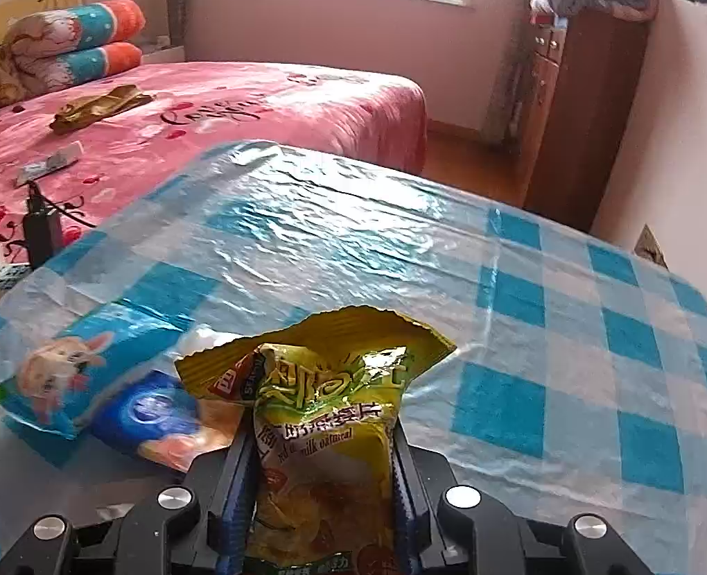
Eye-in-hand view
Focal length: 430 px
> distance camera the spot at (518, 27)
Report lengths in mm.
1985
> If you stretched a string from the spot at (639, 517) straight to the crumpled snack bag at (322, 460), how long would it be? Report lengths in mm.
210
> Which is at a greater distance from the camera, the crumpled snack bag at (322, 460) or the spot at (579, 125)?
spot at (579, 125)
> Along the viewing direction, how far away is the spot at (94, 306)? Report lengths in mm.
251
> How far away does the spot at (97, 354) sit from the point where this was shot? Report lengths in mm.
179
